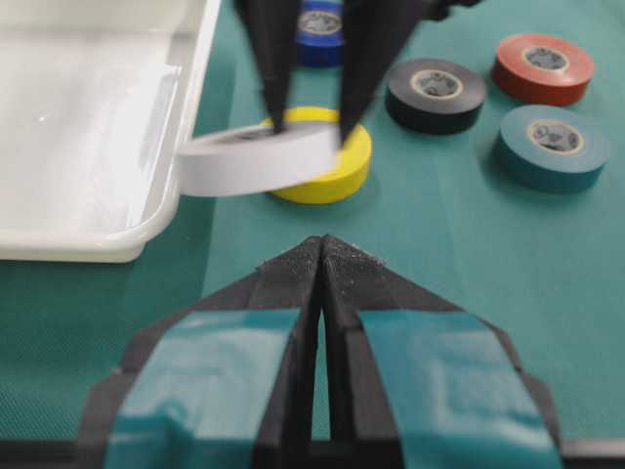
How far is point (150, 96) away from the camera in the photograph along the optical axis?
45.4 cm

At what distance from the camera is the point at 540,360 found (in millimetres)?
311

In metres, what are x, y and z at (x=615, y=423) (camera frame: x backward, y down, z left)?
(-0.288, 0.090, -0.147)

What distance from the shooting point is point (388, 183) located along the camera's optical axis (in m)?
0.400

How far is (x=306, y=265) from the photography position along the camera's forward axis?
12.7 cm

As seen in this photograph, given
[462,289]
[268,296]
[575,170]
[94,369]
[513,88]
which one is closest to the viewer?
[268,296]

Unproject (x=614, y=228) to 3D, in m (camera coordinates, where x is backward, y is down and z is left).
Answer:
(-0.381, -0.002, -0.193)

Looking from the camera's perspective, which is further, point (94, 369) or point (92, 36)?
point (92, 36)

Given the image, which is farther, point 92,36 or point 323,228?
point 92,36

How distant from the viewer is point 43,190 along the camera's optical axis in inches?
14.98

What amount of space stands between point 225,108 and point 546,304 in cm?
25.3

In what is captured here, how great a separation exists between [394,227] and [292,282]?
10.40 inches

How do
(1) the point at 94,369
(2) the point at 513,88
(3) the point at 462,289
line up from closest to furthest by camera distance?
(1) the point at 94,369
(3) the point at 462,289
(2) the point at 513,88

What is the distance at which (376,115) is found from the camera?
0.452 meters

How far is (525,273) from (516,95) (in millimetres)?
183

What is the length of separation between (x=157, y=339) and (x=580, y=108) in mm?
461

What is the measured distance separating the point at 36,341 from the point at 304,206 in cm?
16.7

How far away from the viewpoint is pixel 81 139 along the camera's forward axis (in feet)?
1.363

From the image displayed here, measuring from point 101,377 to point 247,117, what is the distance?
21.9 cm

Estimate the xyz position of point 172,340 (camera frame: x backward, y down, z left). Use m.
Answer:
(-0.088, 0.016, 0.018)

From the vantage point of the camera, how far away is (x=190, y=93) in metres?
0.380

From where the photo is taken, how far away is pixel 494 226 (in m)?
0.377

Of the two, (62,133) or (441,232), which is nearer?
(441,232)
